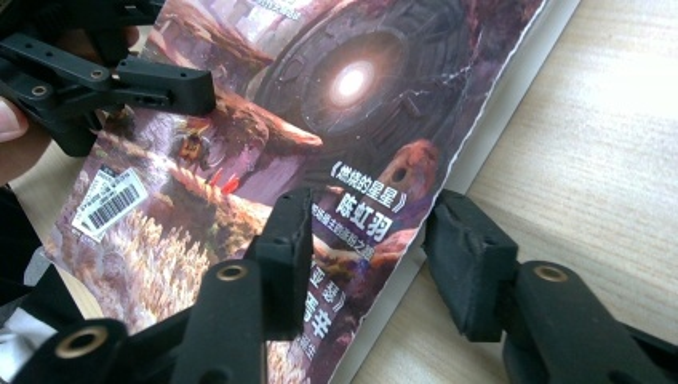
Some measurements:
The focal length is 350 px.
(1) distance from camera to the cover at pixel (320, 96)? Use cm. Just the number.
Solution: 14.9
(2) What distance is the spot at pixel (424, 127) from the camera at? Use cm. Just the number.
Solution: 9.9
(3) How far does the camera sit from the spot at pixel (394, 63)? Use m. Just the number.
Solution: 0.120
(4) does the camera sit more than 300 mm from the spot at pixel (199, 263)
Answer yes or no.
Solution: no
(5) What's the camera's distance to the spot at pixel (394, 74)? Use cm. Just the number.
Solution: 11.8
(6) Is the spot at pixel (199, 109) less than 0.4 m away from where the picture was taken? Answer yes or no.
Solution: yes
